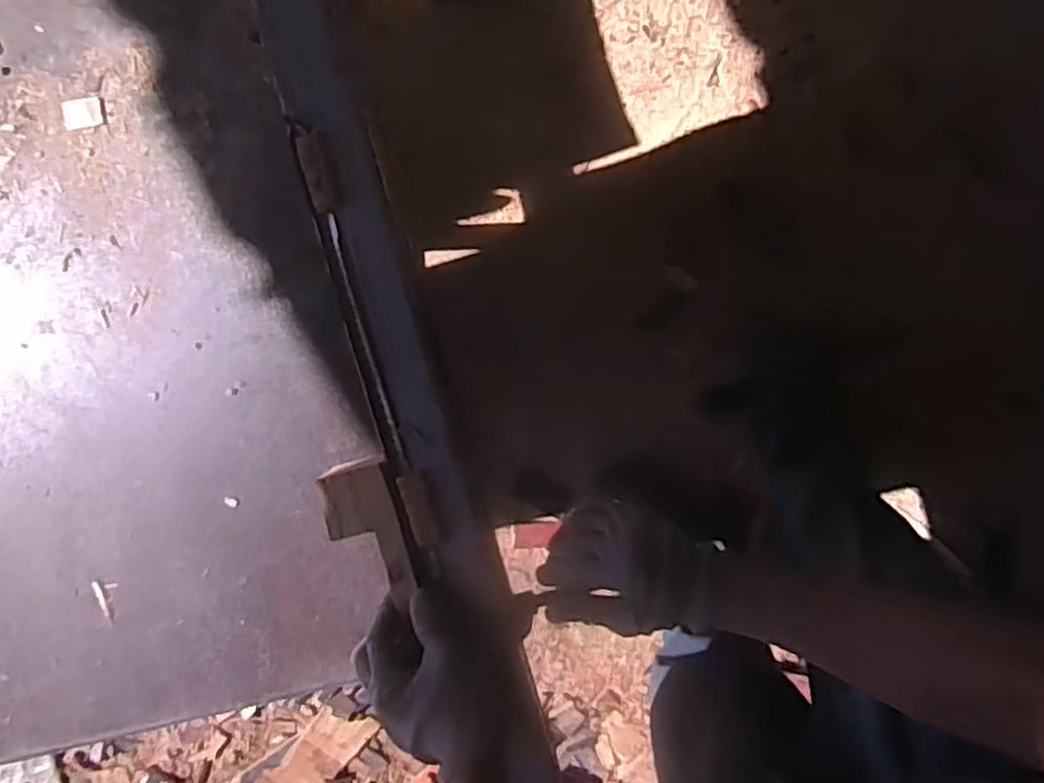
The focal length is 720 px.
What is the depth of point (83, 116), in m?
0.671
